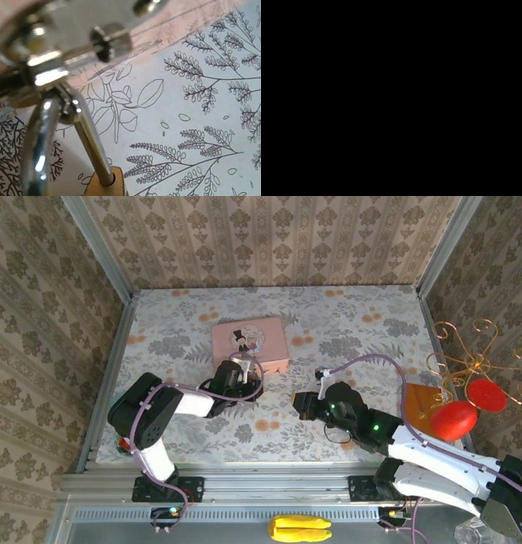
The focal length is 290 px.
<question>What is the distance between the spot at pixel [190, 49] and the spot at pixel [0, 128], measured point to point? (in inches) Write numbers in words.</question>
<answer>four inches</answer>
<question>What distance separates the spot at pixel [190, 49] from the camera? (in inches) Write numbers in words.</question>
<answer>six inches</answer>
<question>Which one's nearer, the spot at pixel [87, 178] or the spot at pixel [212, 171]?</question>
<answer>the spot at pixel [87, 178]</answer>
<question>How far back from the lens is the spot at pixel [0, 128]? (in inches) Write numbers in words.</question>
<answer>four inches</answer>
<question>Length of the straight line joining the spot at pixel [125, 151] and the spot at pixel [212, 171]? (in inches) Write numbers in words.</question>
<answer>two inches</answer>
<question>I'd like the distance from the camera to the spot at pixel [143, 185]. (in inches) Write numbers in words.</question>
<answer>five inches</answer>
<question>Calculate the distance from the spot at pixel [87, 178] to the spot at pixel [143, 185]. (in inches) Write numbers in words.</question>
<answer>one inch</answer>
